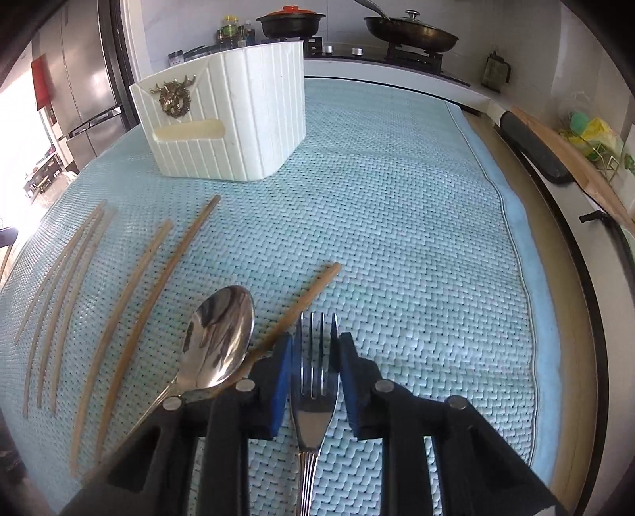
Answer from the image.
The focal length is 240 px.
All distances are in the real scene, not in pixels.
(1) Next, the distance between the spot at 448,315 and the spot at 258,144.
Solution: about 19.2 centimeters
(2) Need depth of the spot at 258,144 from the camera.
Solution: about 17.9 centimeters
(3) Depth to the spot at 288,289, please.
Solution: about 14.7 centimeters
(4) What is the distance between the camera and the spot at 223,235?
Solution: about 17.1 centimeters
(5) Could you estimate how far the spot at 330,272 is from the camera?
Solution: about 15.2 centimeters
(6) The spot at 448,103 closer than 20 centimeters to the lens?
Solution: no
